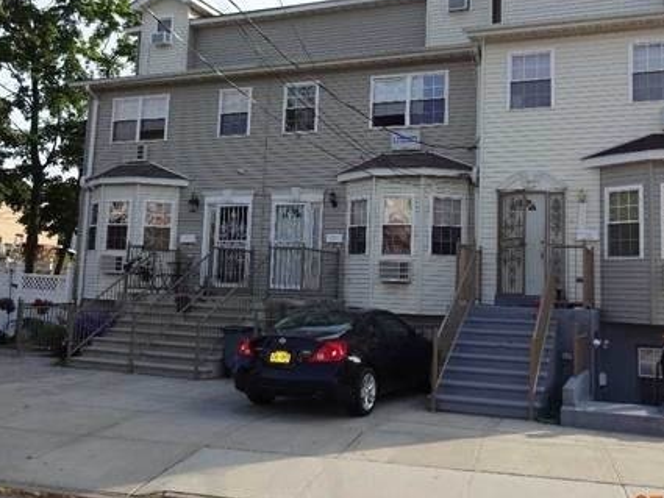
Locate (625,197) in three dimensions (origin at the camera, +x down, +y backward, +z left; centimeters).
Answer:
(-98, -1349, -554)

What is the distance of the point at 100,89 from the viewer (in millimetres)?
20439

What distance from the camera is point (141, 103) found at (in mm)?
19909

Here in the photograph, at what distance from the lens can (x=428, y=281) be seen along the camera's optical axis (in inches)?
612

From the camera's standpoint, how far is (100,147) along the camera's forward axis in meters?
20.3

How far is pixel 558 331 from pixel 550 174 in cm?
374

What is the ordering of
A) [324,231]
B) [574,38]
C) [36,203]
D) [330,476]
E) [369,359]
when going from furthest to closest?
1. [36,203]
2. [324,231]
3. [574,38]
4. [369,359]
5. [330,476]

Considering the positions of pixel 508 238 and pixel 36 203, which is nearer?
pixel 508 238

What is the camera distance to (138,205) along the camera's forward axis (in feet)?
61.8

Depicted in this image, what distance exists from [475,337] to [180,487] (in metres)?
6.76

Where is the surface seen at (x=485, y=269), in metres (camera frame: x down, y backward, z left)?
(0.40, -14.71, -3.12)

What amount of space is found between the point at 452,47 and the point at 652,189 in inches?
217

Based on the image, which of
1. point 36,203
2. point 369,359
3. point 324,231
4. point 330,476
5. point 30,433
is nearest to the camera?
point 330,476

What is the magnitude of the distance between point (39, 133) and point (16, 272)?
6.07 metres

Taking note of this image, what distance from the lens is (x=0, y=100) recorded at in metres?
23.8

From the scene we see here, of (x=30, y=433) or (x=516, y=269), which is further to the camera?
(x=516, y=269)

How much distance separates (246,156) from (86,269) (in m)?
5.34

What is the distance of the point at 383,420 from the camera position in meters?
9.70

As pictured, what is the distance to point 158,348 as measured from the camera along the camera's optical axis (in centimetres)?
1441

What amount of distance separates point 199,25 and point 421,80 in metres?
7.29

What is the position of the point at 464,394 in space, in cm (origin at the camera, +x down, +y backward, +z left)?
(214, -1085, -197)

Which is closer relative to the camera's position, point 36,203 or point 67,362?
point 67,362

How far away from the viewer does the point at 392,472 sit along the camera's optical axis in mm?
7164
